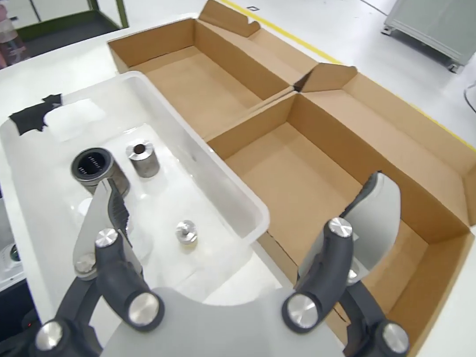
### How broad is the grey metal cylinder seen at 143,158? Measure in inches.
About 1.4 inches

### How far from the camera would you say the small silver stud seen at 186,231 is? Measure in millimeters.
About 249 millimeters

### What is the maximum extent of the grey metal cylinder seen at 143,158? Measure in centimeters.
About 5.7 centimeters

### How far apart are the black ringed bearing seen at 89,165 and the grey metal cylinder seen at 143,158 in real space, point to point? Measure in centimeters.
About 6.8 centimeters

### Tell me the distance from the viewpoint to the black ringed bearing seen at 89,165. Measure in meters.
About 0.277 meters

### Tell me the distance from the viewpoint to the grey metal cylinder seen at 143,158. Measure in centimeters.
About 29.6 centimeters

